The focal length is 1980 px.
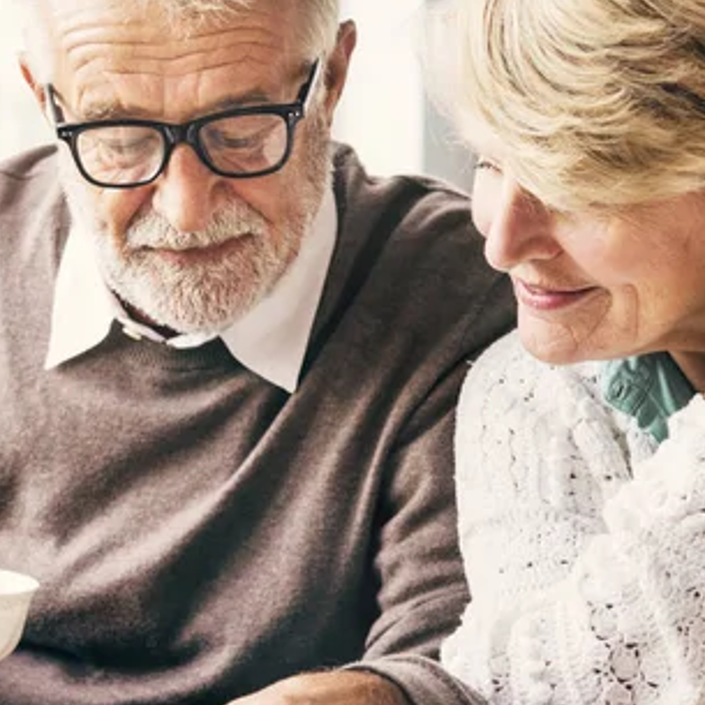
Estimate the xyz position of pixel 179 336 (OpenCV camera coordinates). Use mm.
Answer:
(-167, -16, 1917)

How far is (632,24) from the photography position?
1458 millimetres

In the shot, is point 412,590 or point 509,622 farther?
point 412,590

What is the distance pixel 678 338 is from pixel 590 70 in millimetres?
270

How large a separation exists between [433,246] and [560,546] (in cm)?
47

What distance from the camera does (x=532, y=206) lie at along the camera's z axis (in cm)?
154

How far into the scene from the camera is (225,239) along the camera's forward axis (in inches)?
71.4

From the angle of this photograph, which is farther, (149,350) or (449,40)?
(149,350)

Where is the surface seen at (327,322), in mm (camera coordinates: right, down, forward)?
(-24, -29, 1893)

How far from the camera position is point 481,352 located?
1886 mm

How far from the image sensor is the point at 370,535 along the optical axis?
1.84m

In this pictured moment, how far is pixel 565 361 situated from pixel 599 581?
0.66ft

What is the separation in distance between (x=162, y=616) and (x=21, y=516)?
19 cm

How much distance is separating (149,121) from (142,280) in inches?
6.0

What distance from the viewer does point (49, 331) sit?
6.46 feet

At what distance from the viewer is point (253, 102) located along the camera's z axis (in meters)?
1.78

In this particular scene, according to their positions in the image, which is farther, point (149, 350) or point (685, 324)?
point (149, 350)

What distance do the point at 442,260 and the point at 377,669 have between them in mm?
611

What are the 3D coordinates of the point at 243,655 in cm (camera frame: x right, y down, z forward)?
(-10, 28, 182)

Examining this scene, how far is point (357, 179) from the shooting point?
2.03m

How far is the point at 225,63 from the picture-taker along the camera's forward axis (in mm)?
1765
